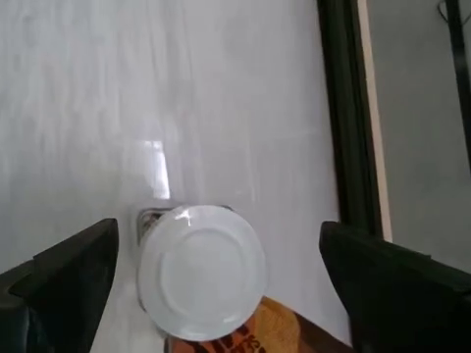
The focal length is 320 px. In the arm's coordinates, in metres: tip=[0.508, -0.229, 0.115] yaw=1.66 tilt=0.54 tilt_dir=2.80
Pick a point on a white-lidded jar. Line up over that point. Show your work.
White-lidded jar: at (201, 272)
Spot straight below the gripper: (222, 231)
Gap right in the image ≈ -0.007 m
Gap up in the image ≈ -0.013 m
Image right, in the arm's axes = (cos(yaw), sin(yaw)) = (cos(1.66), sin(1.66)) = (-0.089, 0.996)
Image up, in the arm's axes = (-sin(yaw), cos(yaw)) = (-0.996, -0.089)
Move = gap right · image right + gap up · image up = -0.007 · (-0.089, 0.996) + (-0.013) · (-0.996, -0.089) = (0.014, -0.006) m
Target = tip + move = (0.508, -0.229) + (0.014, -0.006) = (0.522, -0.235) m
Length of the move = √(0.014² + (-0.006)²) = 0.015 m
Lined up to begin with (within 0.02 m)? 0.015 < 0.02, so yes
